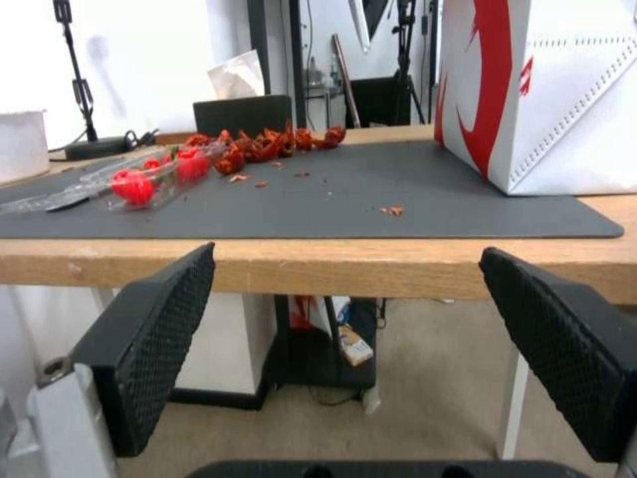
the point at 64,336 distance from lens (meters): 1.305
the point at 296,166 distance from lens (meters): 0.482
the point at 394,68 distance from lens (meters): 2.700
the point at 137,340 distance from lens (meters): 0.076
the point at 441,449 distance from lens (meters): 1.016
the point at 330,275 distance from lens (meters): 0.225
